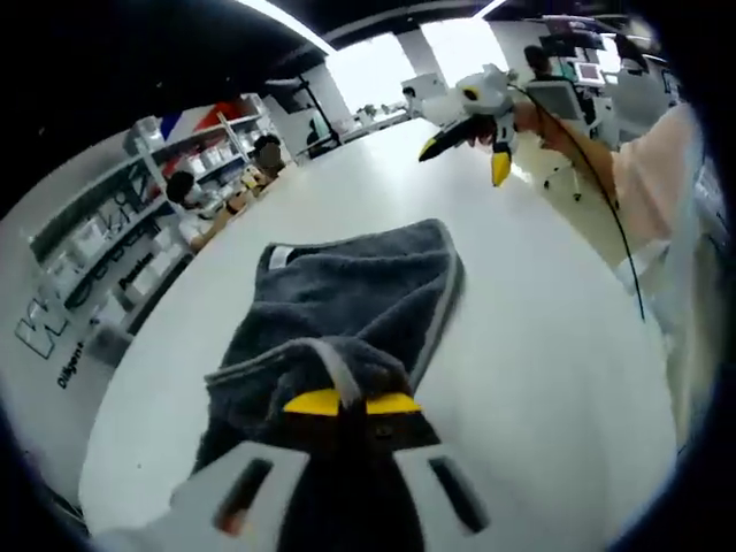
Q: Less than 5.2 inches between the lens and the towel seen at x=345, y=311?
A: no
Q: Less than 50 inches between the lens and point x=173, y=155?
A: no
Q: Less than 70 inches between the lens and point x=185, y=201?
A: yes
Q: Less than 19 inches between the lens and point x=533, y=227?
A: yes
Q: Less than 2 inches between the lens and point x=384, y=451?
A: no
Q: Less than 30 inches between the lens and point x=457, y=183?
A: yes
